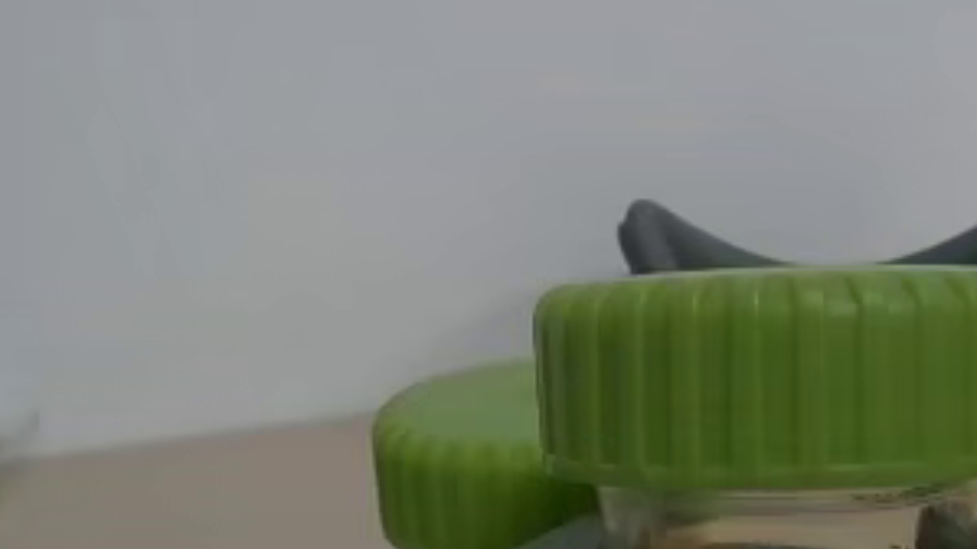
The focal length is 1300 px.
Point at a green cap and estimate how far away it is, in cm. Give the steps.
Pixel: (874, 377)
Edge pixels: (790, 268), (796, 487)
Size in the image = sqrt((796 - 790)**2 + (487 - 268)**2) = 219 px
True size ~ 1.2 cm
Distance from the camera = focal length * true size / size in the image = 1300 * 1.2 / 219 = 7.1 cm
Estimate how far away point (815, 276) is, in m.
0.07
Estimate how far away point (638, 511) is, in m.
0.09
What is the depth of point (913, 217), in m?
0.59
